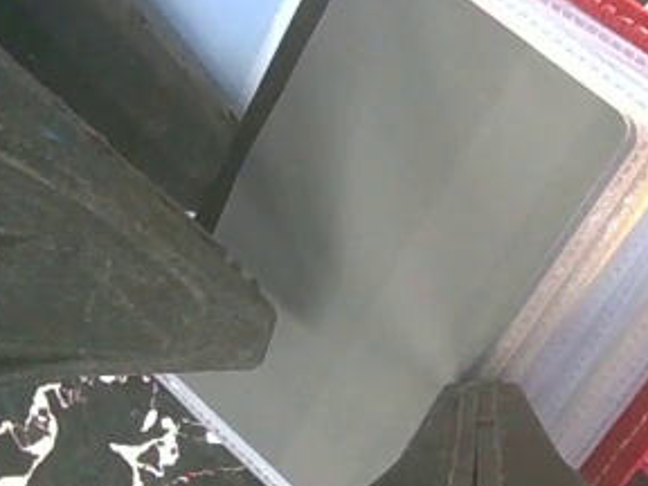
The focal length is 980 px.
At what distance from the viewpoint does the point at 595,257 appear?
136 millimetres

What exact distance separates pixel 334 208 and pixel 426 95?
24 millimetres

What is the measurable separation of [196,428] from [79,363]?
7.1 centimetres

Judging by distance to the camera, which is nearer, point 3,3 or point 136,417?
point 3,3

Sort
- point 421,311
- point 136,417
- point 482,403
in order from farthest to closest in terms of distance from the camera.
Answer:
point 136,417 → point 421,311 → point 482,403

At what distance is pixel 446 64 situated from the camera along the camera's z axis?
14.2cm

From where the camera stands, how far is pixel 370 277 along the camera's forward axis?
0.155 metres

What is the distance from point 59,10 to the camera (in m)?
0.148

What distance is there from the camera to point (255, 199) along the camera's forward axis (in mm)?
164

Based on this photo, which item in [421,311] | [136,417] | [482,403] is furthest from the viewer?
[136,417]

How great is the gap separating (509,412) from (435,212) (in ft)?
0.121

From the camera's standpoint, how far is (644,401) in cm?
14.3

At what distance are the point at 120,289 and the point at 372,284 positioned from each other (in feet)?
0.129

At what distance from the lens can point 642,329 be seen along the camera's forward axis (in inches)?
5.43

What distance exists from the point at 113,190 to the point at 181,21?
0.163 ft

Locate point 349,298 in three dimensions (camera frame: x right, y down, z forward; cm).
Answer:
(0.5, 0.9, 15.7)

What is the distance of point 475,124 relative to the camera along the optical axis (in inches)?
5.54

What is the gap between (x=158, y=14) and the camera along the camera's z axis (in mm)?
168

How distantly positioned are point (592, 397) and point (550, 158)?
0.037 meters

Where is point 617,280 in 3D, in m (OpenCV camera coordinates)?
(0.042, 0.005, 0.136)

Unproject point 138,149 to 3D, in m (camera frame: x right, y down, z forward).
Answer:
(-0.028, -0.015, 0.162)

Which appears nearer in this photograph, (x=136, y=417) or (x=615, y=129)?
(x=615, y=129)
